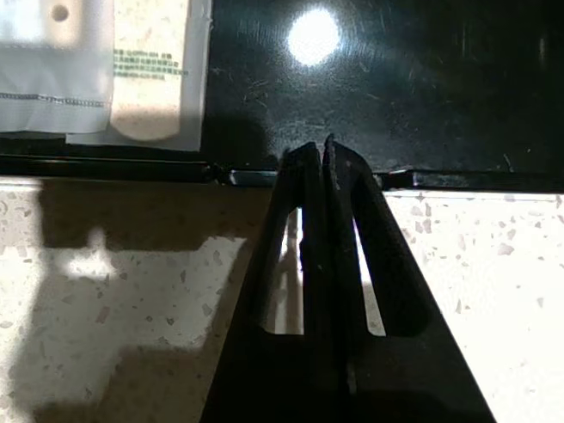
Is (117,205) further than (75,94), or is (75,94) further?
(117,205)

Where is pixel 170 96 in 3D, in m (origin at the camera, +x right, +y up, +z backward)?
(-0.033, 0.034, -0.161)

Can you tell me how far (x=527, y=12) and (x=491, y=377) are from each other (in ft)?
0.393

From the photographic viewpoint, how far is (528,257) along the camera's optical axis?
18.8 centimetres

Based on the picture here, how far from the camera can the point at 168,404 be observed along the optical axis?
0.176 m

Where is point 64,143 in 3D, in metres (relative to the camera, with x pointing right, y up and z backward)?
(-0.063, 0.020, -0.159)

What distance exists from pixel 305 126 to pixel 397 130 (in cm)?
2.9

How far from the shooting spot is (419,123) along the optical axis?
6.81 inches

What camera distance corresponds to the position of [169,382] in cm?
17.6

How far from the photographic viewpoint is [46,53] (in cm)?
15.4

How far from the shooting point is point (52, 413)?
0.173 m

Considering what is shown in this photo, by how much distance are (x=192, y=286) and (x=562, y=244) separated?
124mm

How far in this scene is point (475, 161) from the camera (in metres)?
0.173

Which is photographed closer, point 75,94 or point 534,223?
point 75,94

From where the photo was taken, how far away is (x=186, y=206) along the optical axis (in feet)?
0.585

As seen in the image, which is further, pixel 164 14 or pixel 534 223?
pixel 534 223

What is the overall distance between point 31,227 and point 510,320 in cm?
15.8

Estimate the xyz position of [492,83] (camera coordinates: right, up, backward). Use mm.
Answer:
(66, 40, -174)

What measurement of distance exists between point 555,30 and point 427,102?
4.9 cm

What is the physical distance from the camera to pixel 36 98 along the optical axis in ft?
0.509

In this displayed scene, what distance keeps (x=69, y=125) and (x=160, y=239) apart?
0.148 feet
